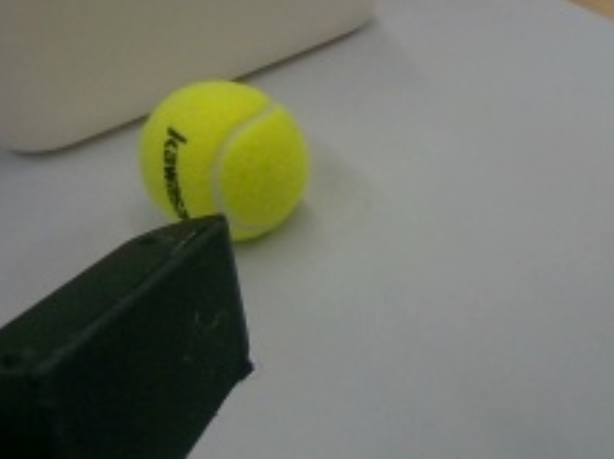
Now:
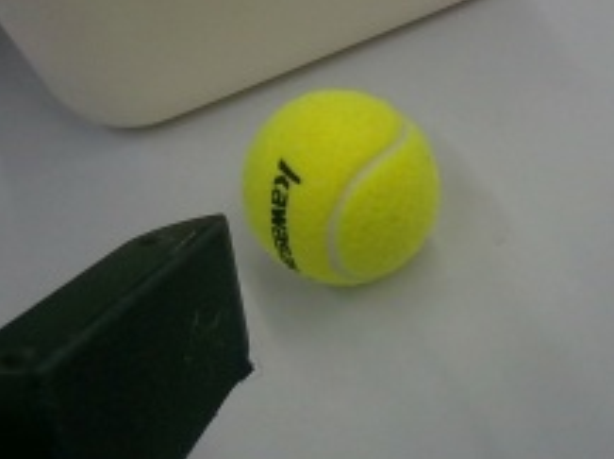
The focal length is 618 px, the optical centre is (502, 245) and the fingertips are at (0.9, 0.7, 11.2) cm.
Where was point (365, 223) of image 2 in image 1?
[242, 170]
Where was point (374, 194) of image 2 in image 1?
[249, 147]
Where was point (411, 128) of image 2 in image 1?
[279, 106]
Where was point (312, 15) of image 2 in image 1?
[197, 48]
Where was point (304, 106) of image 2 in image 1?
[186, 91]
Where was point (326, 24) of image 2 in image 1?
[211, 56]
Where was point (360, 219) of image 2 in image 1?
[238, 167]
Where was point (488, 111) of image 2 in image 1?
[356, 117]
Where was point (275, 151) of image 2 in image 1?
[164, 122]
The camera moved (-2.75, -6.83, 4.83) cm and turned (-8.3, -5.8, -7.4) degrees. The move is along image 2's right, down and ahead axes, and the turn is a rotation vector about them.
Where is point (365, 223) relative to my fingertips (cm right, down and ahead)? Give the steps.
In image 1: (242, 170)
Lens distortion: small
Without the rotation = (242, 170) rotated by (8.3, 5.8, 7.4) degrees = (323, 52)
Parallax in y = 52 - 223 = -171 px
Pixels from centre = 52 - 245 = -193 px
Depth = (focal length * move down - pixels from centre * move ahead) / parallax = (618 * (-6.83) - (-193) * 4.83) / (-171) = (-4220.94 - (-932.19)) / (-171) = -3288.75 / (-171) = 19.2 cm
Right of the camera = (x - centre x) * depth / focal length = (365 - 502) * 19.2 / 618 = -4.3 cm
Down from the camera = (y - centre y) * depth / focal length = (223 - 245) * 19.2 / 618 = -0.7 cm
From the fingertips = (right, down, depth) - fingertips = (-4.3, -0.7, 19.2) - (0.9, 0.7, 11.2) = (-5.2, -1.4, 8.0) cm
Would closing now pinch that exact spot? no
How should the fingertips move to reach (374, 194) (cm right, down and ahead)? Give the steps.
In image 1: (249, 147)
Lens distortion: small
Without the rotation = (249, 147) rotated by (8.3, 5.8, 7.4) degrees = (332, 29)
Parallax in y = 29 - 194 = -165 px
Pixels from centre = 29 - 245 = -216 px
Depth = (focal length * move down - pixels from centre * move ahead) / parallax = (618 * (-6.83) - (-216) * 4.83) / (-165) = (-4220.94 - (-1043.28)) / (-165) = -3177.66 / (-165) = 19.3 cm
Right of the camera = (x - centre x) * depth / focal length = (374 - 502) * 19.3 / 618 = -4.0 cm
Down from the camera = (y - centre y) * depth / focal length = (194 - 245) * 19.3 / 618 = -1.6 cm
From the fingertips = (right, down, depth) - fingertips = (-4.0, -1.6, 19.3) - (0.9, 0.7, 11.2) = (-4.9, -2.3, 8.1) cm
Would closing now pinch that exact spot? no
